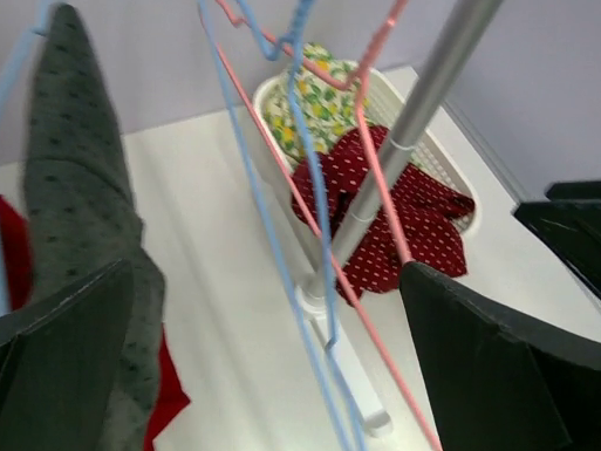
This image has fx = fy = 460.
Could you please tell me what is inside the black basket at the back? The basket is white; it holds patterned fabrics.
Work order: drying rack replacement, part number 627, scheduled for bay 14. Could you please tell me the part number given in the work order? The part number in the work order is 627.
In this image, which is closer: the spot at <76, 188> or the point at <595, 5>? the spot at <76, 188>
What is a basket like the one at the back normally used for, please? Holding laundry or other items.
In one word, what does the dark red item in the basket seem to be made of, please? Fabric
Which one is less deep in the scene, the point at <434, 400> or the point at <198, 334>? the point at <434, 400>
